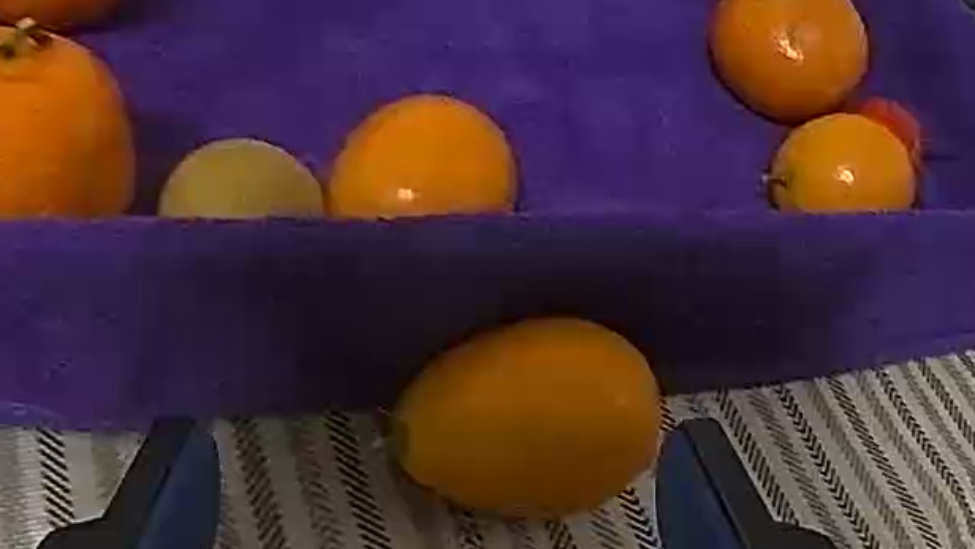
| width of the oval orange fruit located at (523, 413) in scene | 4.3 cm |
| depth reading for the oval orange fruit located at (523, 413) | 14.1 cm |
